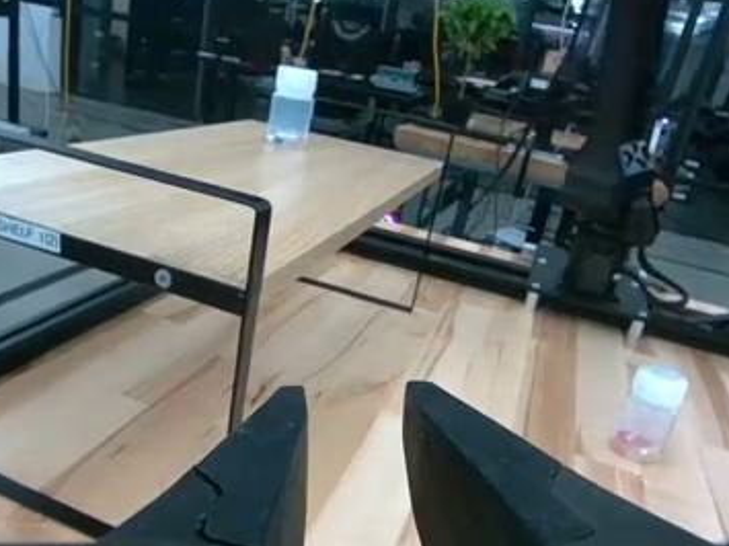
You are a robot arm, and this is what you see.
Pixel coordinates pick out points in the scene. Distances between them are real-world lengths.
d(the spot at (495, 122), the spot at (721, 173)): 0.745 meters
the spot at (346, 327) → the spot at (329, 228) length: 0.254 meters
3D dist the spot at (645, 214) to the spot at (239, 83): 3.376 meters
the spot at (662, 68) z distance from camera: 0.682 meters
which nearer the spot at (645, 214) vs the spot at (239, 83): the spot at (645, 214)
